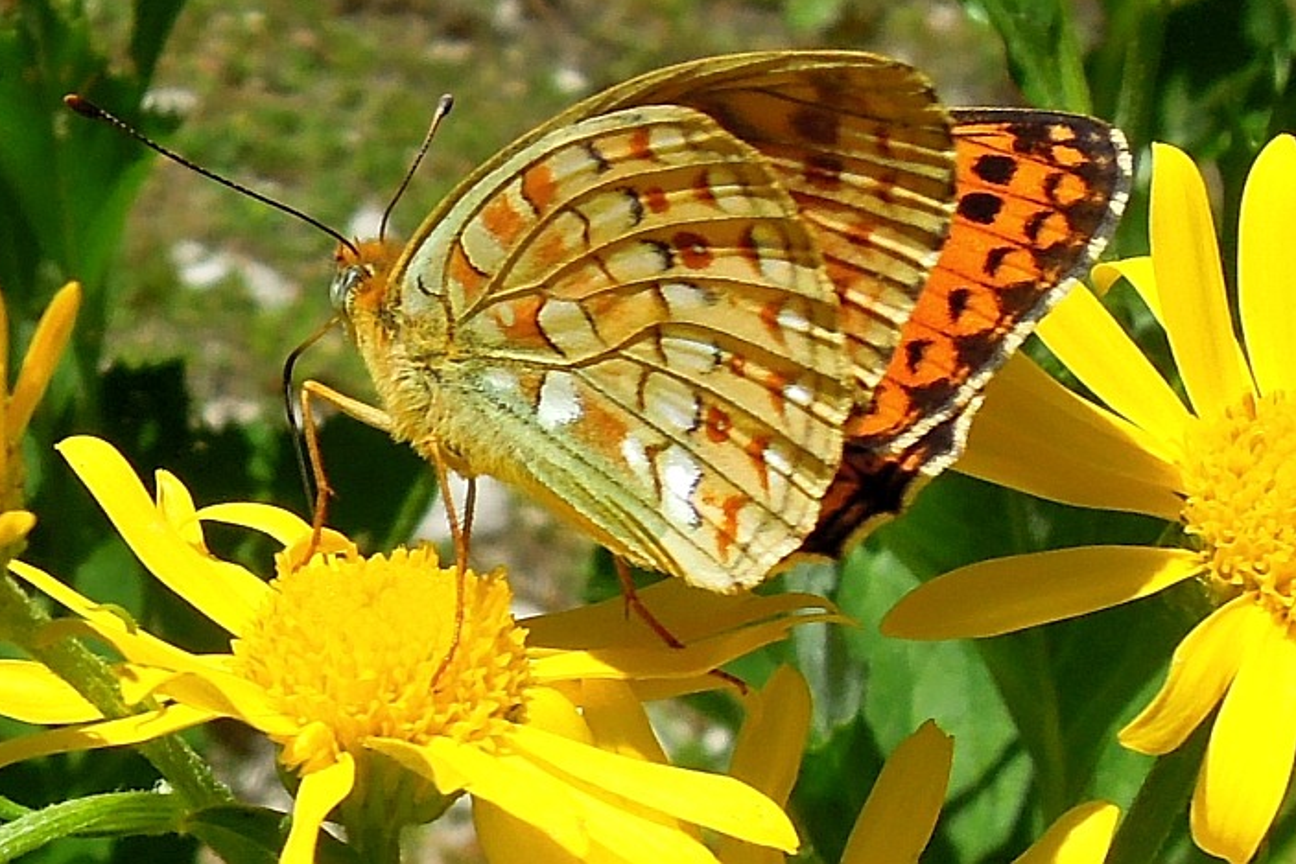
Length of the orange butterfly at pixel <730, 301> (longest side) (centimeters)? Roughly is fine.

4 cm

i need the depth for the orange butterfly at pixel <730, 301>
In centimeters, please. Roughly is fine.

13 cm

